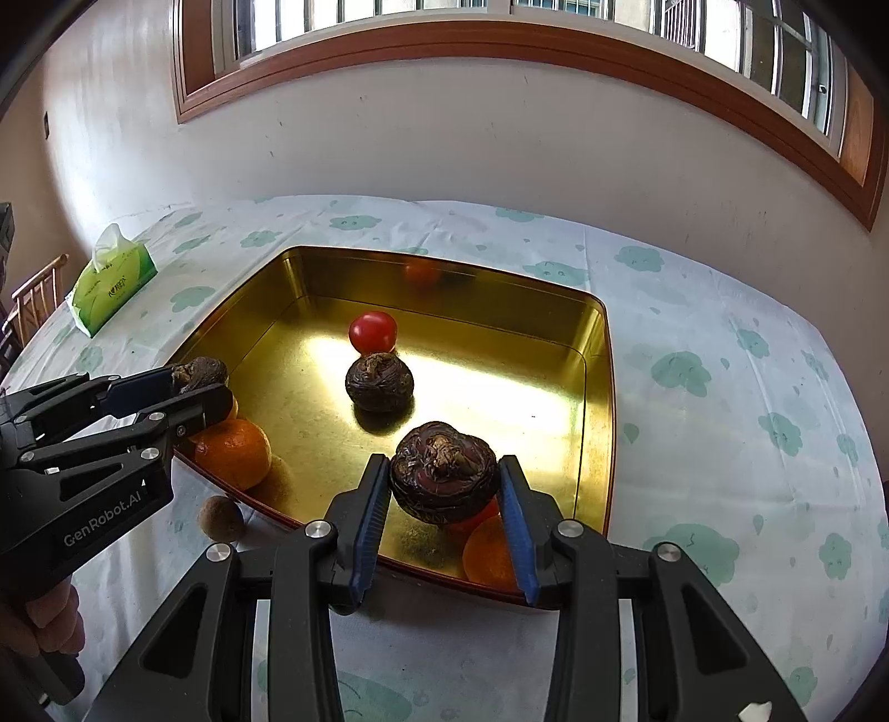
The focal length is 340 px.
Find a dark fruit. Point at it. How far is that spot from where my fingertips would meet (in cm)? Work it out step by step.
Where the fingertips would meet: pixel (445, 472), depth ~ 12.9 cm
Dark fruit: pixel (443, 477), depth ~ 10.4 cm
Forward = object depth - fingertip depth = 10.4 - 12.9 = -2.5 cm
Right of the fingertips ~ -0.1 cm
Down from the fingertips ~ -0.5 cm
Total distance = sqrt(forward**2 + right**2 + down**2) = sqrt((-2.5)**2 + (-0.1)**2 + (-0.5)**2) = 2.6 cm
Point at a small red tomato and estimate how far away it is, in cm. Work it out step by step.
Location: (375, 329)
Opposite edges: (348, 334), (397, 330)
Apparent span = sqrt((397 - 348)**2 + (334 - 330)**2) = 49 px
Real span ~ 3.1 cm
Distance = focal length * real span / apparent span = 340 * 3.1 / 49 = 21.5 cm
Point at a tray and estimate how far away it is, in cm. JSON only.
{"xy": [507, 357], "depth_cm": 22.7}
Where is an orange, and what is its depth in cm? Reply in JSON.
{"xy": [233, 450], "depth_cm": 14.1}
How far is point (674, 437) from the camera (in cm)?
18.4
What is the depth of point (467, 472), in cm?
10.5
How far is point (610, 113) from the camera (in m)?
0.338
